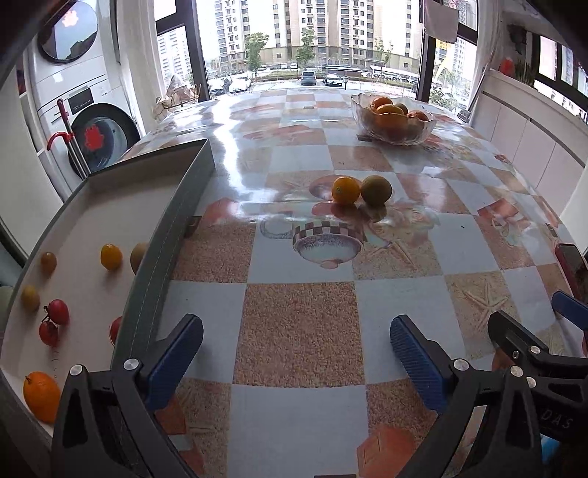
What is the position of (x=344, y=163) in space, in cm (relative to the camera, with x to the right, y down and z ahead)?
(5.2, -9.5, 22.7)

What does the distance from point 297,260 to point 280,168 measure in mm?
119

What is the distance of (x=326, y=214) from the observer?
0.569ft

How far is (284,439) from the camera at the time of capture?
0.079 m

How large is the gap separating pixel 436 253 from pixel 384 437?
0.419ft

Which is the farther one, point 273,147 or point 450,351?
point 273,147

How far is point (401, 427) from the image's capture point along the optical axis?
7.7 cm

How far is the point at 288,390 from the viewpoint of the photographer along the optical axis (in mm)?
96

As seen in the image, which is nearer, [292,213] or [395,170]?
[292,213]

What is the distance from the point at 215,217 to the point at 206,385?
0.129 m

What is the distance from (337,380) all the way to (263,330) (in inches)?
1.89

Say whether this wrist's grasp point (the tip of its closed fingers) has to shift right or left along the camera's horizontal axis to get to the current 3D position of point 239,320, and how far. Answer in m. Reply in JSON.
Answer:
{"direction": "left", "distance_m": 0.032}

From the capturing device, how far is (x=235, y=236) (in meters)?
0.164

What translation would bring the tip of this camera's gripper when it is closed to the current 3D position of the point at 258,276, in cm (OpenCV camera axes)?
(-2.4, -1.9, 1.0)

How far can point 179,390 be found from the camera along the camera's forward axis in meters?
0.093

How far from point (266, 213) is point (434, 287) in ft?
0.446

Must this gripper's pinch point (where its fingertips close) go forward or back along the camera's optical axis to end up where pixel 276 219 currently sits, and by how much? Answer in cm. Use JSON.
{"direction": "forward", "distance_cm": 4.2}

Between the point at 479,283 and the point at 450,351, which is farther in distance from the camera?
the point at 479,283

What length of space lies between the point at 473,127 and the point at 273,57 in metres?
2.352

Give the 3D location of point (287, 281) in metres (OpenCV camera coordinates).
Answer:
(-0.005, 0.018, 0.138)

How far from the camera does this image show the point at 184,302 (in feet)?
0.423

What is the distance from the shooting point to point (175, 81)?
100.0 centimetres

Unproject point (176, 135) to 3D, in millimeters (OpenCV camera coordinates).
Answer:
(-222, -216, 339)

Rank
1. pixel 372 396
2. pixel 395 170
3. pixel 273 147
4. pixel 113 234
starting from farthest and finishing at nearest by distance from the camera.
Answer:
1. pixel 273 147
2. pixel 395 170
3. pixel 113 234
4. pixel 372 396

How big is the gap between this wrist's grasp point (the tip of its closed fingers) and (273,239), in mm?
55

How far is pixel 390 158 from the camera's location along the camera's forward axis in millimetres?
235

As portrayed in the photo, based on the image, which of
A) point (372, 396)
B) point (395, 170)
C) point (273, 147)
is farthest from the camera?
point (273, 147)
